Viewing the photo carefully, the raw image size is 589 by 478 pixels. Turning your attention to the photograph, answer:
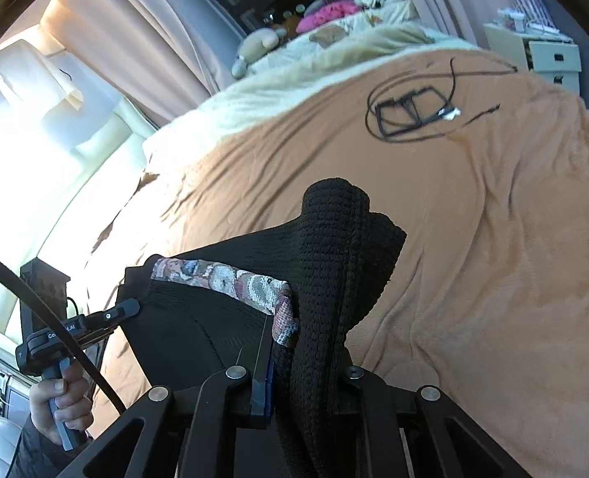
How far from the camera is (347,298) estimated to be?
8.1 cm

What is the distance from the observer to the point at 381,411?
0.180 feet

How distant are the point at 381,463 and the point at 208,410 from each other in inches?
1.76

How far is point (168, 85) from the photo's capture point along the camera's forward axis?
131.6cm

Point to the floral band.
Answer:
(222,279)

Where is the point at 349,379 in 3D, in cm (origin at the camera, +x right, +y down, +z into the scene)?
(1.7, 4.4, 7.2)

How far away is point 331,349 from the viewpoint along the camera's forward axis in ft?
0.25

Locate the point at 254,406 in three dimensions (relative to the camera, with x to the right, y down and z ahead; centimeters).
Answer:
(-1.1, 4.7, 6.2)

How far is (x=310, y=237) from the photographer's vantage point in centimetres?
8.9

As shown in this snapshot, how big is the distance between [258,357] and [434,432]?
6.2cm

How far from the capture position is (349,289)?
0.08 meters

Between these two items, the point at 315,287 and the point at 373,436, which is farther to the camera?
the point at 315,287

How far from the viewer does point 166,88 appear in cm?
133.1

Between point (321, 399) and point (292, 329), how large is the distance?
0.03m

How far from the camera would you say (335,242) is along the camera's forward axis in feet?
0.28

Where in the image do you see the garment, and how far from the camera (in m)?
(338, 244), 0.084 m

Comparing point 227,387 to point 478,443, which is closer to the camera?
point 478,443

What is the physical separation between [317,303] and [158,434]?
0.206ft
